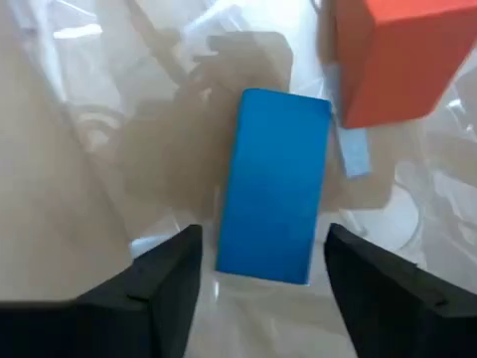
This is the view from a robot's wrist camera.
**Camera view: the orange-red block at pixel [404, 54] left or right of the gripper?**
right

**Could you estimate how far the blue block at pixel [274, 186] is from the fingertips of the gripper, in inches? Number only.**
0.8

